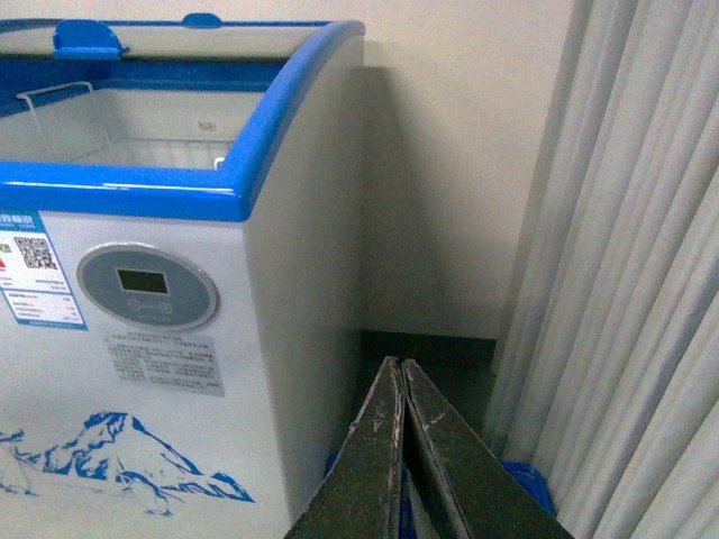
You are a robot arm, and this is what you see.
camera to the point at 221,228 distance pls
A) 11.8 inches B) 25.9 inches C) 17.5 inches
A)
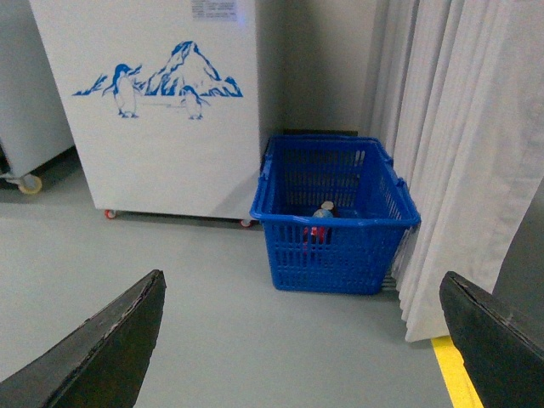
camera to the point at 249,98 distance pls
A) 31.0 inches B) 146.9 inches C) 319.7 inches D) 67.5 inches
A)
